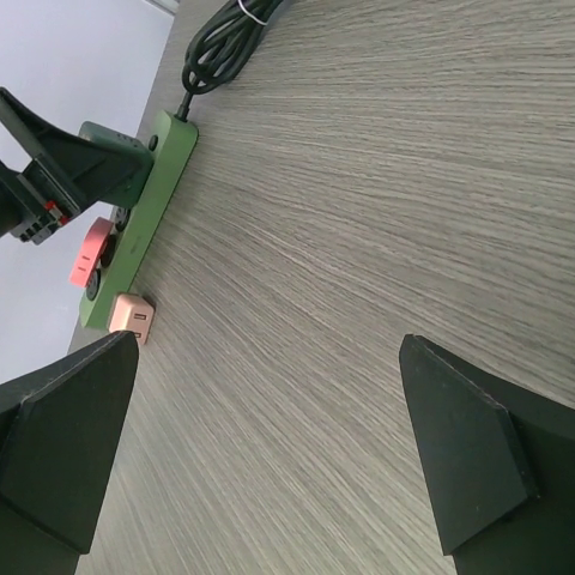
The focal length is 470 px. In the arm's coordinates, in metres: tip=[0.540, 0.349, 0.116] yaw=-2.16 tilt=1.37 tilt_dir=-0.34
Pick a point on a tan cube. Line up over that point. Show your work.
Tan cube: pixel (133, 312)
Going straight down, the gripper lands at: (428, 379)
Error right in the picture: about -0.284 m
Error up in the picture: about 0.099 m
Picture right, in the arm's axes = (cos(yaw), sin(yaw)) = (cos(-2.16), sin(-2.16)) = (-0.556, -0.831)
Picture up, in the arm's axes = (-sin(yaw), cos(yaw)) = (0.831, -0.556)
Move = error right * picture right + error up * picture up = -0.284 * (-0.556, -0.831) + 0.099 * (0.831, -0.556) = (0.240, 0.181) m
Target = tip + move = (0.540, 0.349) + (0.240, 0.181) = (0.780, 0.530) m
Length of the move = sqrt(0.240^2 + 0.181^2) = 0.301 m
Lined up before the move (within 0.02 m)? 0.301 >= 0.02, so no
